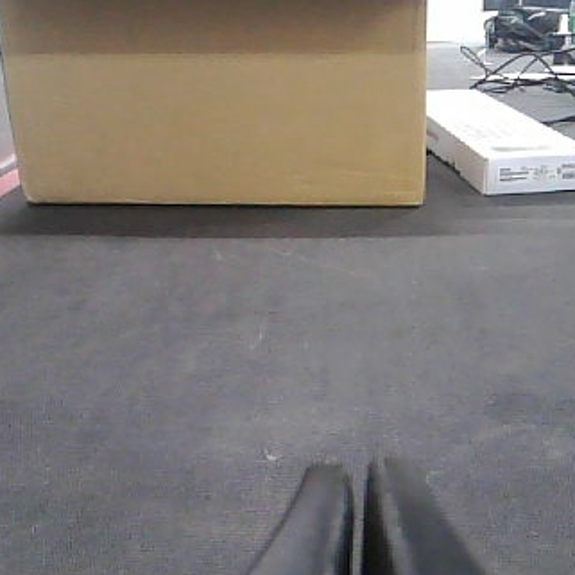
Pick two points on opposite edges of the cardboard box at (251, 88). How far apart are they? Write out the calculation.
True span: about 44.5 cm
Edge pixels: (8, 88), (425, 88)
Span in pixels = 425 - 8 = 417 px
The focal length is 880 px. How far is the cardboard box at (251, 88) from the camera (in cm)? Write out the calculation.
Depth = focal length * true span / span in pixels = 880 * 44.5 / 417 = 93.9 cm
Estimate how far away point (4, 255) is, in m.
0.838
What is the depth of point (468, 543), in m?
0.414
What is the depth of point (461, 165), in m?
1.130
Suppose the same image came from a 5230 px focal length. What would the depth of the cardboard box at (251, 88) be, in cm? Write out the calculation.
Depth = focal length * true span / span in pixels = 5230 * 44.5 / 417 = 558.1 cm
